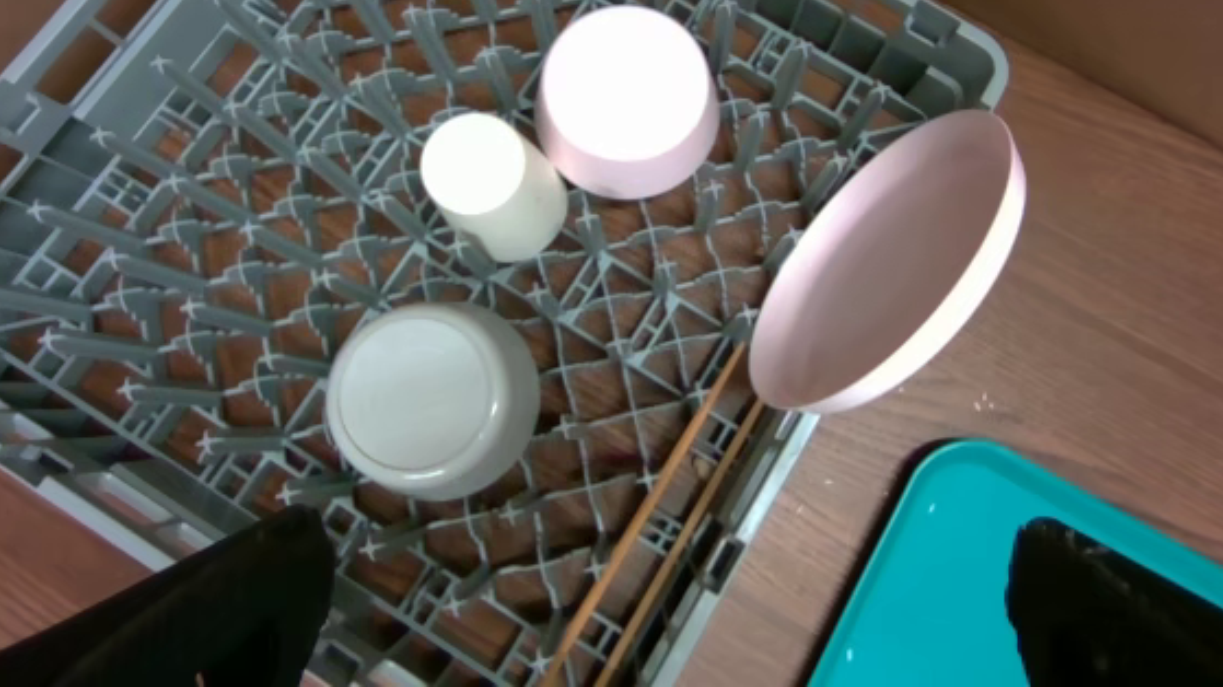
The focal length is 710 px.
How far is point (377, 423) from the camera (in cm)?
37.3
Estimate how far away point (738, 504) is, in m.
0.392
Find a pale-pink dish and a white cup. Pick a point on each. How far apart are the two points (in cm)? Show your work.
Pale-pink dish: pixel (893, 268), depth ≈ 38.8 cm
White cup: pixel (432, 381), depth ≈ 37.7 cm
Offset in the image plane ≈ 25.5 cm
Depth offset = 38.8 - 37.7 = 1.1 cm
Straight-line distance = sqrt(offset in the image plane^2 + depth offset^2) = sqrt(25.5^2 + 1.1^2) = 25.5 cm
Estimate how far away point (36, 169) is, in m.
0.438
